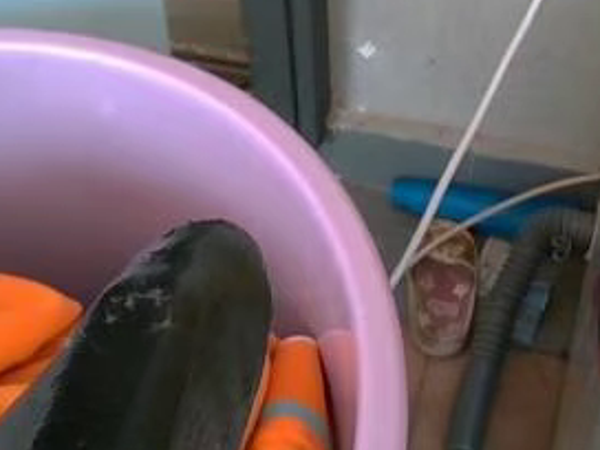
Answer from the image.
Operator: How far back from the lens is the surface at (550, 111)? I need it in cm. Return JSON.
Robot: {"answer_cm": 92.2}
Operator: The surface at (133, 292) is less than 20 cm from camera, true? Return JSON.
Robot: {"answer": true}
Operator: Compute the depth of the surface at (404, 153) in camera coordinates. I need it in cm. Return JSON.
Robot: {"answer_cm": 100.1}
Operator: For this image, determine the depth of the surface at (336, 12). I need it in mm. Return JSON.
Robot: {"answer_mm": 922}
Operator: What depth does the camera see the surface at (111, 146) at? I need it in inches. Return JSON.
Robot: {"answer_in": 15.2}
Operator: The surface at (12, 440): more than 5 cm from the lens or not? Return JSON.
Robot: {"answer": true}
